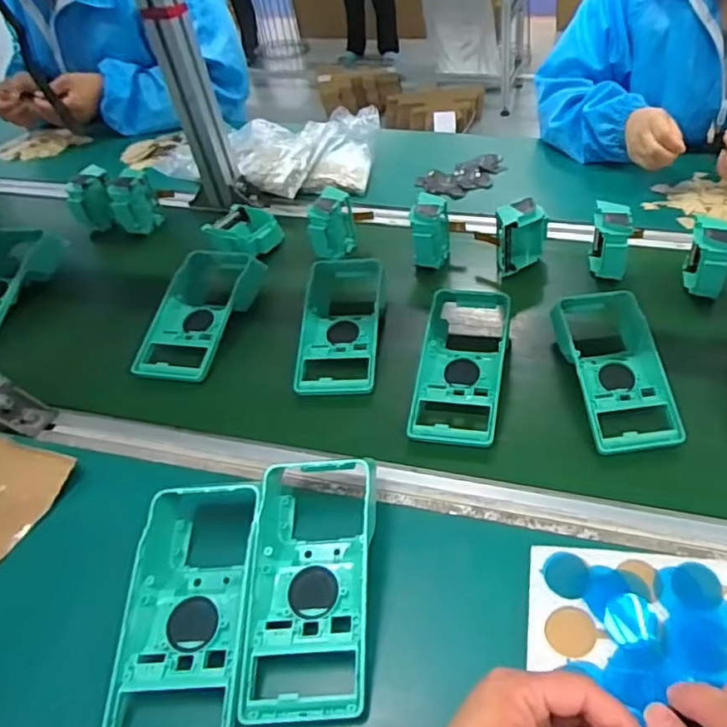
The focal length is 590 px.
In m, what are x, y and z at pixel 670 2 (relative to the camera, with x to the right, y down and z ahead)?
(0.471, -0.553, 0.839)

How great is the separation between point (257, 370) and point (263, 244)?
0.599 feet

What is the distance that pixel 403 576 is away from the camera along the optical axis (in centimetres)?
44.9

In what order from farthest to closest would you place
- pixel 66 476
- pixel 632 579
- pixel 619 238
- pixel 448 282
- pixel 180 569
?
1. pixel 448 282
2. pixel 619 238
3. pixel 66 476
4. pixel 180 569
5. pixel 632 579

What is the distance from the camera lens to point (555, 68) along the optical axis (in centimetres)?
100.5

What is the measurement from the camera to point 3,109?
1.275 m

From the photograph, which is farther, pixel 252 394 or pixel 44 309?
pixel 44 309

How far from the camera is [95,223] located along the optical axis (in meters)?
0.974

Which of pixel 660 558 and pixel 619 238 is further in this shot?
pixel 619 238

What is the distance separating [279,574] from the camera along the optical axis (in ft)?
1.447

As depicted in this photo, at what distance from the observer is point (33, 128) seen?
130.0cm

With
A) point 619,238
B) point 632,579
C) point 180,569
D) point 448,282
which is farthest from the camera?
point 448,282

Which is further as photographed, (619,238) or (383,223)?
(383,223)

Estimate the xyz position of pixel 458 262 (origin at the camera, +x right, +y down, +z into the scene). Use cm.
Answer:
(13.1, -13.4, 77.2)

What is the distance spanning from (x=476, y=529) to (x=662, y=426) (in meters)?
0.198

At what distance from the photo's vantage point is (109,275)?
948 mm

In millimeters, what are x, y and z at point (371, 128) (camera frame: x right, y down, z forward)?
(22, -408, 1038)

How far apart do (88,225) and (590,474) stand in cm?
82.2

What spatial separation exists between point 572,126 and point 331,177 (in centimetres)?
40.5

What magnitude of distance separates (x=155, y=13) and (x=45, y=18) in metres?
0.681

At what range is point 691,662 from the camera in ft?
1.150

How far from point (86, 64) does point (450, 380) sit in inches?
42.78

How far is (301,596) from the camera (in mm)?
433
